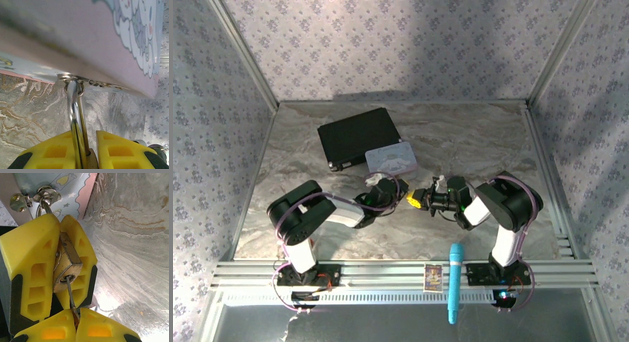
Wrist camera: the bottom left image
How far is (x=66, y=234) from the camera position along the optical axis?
3.76 inches

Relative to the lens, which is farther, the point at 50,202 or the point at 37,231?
the point at 50,202

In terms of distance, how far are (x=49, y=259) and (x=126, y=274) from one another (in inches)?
2.93

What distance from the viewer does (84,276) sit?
110 millimetres

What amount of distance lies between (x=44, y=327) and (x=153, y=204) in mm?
79

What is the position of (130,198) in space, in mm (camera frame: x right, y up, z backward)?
(27, 35, -93)

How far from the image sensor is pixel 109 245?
0.147m

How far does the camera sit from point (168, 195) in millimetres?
68

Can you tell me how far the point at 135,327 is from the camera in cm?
15.4

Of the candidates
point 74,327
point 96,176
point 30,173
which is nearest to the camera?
point 74,327

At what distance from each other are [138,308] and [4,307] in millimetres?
105

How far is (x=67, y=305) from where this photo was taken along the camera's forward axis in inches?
4.22

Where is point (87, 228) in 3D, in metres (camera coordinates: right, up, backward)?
(0.004, 0.036, -0.194)

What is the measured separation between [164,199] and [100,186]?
0.065 metres

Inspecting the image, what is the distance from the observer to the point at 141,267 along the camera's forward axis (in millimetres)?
108

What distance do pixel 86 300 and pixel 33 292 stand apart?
47 mm

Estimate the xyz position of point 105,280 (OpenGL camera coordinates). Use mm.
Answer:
(26, -29, -196)

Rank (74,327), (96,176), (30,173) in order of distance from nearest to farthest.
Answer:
(74,327), (30,173), (96,176)

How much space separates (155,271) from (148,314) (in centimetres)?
4.5

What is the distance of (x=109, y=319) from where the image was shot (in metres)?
0.077

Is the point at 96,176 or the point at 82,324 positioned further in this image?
the point at 96,176

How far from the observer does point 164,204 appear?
0.071m

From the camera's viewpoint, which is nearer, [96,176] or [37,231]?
[37,231]
